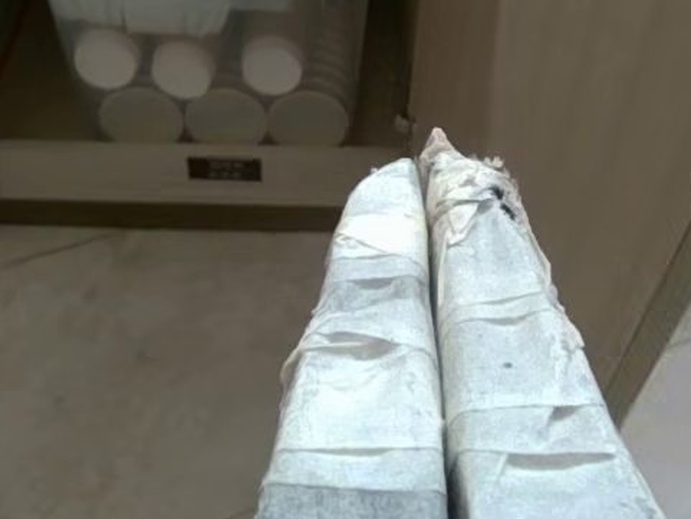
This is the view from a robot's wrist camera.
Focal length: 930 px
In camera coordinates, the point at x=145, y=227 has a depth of 97.4 centimeters.
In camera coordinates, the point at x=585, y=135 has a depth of 42.4 centimeters.
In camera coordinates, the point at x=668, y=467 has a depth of 82.5 centimeters.
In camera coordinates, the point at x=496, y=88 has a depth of 53.3 centimeters.
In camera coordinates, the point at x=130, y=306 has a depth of 91.4 centimeters.
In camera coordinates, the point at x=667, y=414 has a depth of 85.9 centimeters.
